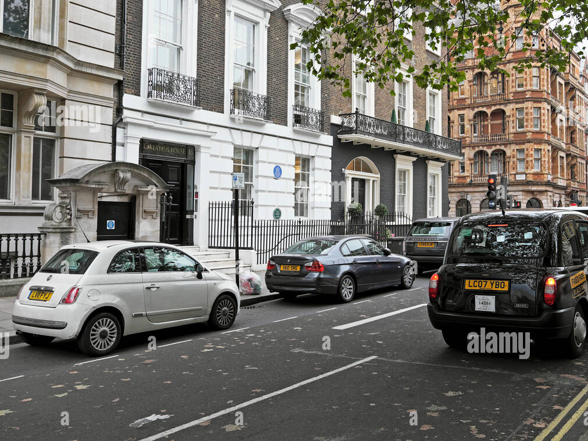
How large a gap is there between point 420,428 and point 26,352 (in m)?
6.09

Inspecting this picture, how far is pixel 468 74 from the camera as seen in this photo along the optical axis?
57785 millimetres

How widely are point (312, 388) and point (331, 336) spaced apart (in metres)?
2.81

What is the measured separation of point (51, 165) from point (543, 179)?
51.0 m

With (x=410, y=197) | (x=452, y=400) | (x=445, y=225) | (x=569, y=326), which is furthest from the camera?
(x=410, y=197)

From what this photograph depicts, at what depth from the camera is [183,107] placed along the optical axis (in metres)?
17.3

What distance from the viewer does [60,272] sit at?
8122 mm

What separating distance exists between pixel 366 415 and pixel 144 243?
5144 mm

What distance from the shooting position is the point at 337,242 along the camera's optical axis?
12703 mm

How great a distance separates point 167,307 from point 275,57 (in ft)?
48.3

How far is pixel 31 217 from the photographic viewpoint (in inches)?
548

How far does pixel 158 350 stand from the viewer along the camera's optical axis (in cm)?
804

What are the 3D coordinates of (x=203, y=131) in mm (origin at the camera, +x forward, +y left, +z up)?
(18026, 2967, 2954)

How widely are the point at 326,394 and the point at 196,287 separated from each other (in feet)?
13.4

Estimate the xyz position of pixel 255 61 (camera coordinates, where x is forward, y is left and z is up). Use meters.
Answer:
(20.46, 1.44, 5.98)

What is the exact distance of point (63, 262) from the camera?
8.26 meters

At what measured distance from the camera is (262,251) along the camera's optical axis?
61.4 feet

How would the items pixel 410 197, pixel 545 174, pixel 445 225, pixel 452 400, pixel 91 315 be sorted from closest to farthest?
1. pixel 452 400
2. pixel 91 315
3. pixel 445 225
4. pixel 410 197
5. pixel 545 174

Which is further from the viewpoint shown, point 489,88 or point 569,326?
point 489,88

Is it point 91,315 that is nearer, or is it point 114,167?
point 91,315

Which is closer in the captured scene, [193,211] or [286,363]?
[286,363]

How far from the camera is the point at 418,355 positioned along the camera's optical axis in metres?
7.29

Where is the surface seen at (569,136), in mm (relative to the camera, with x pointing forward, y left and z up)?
(63353, -33360, 10197)
